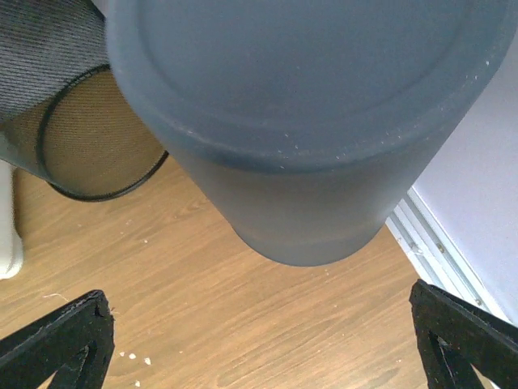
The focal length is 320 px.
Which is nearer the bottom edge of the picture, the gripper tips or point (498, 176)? The gripper tips.
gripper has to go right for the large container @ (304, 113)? Yes.
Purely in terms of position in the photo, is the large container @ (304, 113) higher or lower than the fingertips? Higher.
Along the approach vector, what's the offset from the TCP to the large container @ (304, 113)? 5cm.
